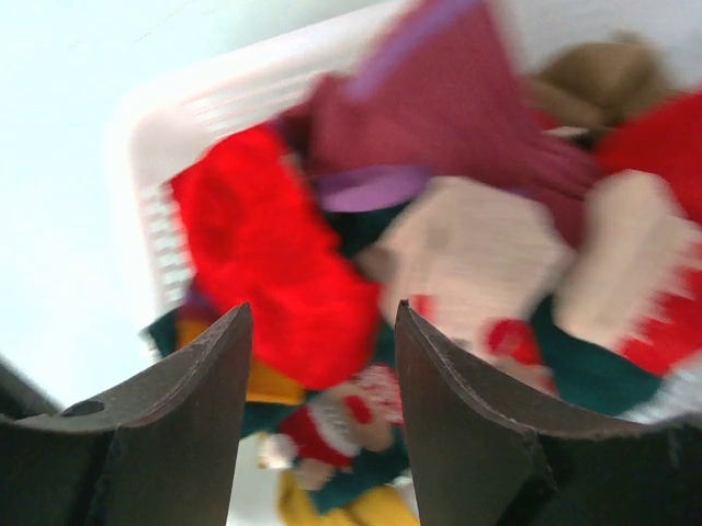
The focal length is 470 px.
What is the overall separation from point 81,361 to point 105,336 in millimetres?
30

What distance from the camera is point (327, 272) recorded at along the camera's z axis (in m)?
0.232

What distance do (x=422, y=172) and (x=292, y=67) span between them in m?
0.092

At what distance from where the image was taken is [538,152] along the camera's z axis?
0.812 feet

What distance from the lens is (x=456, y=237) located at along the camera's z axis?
0.222m

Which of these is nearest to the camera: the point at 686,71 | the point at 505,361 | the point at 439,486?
the point at 439,486

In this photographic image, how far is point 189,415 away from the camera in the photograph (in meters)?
0.081

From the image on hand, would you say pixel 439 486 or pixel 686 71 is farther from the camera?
pixel 686 71

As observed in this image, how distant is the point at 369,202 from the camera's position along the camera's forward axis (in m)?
0.237

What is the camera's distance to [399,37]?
0.212 meters

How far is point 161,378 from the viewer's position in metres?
0.087

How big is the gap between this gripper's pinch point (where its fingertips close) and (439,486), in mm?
65

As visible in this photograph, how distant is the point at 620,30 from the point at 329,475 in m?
0.306

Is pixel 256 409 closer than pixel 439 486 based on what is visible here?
No

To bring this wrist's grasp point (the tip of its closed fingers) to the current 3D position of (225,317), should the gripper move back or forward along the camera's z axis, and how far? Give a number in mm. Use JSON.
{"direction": "back", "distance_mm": 20}

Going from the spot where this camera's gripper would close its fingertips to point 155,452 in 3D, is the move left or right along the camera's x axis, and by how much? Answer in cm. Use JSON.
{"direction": "left", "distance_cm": 1.9}

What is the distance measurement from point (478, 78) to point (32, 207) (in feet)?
1.158

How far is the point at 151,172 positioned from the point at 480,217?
0.184m

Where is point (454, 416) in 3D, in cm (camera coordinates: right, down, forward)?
(1.9, 2.8, 8.6)

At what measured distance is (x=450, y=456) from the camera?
0.295 feet

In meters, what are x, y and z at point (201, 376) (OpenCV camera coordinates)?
(-0.029, 0.022, 0.089)

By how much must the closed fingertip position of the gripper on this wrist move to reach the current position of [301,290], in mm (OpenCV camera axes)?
(-16, -3, 88)

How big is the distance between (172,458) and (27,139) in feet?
1.306

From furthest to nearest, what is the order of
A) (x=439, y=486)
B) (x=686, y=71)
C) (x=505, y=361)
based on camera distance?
(x=686, y=71) > (x=505, y=361) > (x=439, y=486)

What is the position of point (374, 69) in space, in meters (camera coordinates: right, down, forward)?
(0.011, -0.089, 0.217)

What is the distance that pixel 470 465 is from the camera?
7.8cm

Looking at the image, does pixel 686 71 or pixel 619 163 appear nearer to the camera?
pixel 619 163
